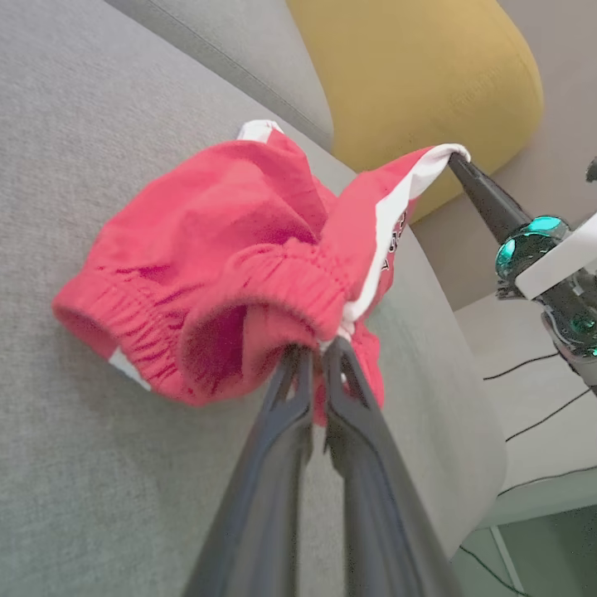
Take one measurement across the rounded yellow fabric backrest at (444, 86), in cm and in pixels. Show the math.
True span ≈ 40.6 cm
Edges: (322, 86), (541, 86)
Span in pixels = 541 - 322 = 219 px
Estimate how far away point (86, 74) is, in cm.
23.0
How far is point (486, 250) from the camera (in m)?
0.93
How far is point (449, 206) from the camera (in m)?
0.94
